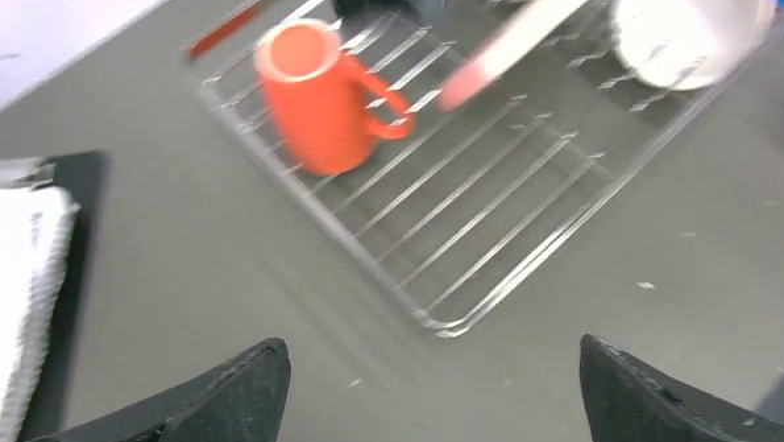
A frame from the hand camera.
(1) Looking through the wrist camera, on which side of the gripper would you find the cup: right or left?
Solution: Left.
(2) If the cup is the target, is a rightward correction in the camera view the wrong move?
Solution: Yes.
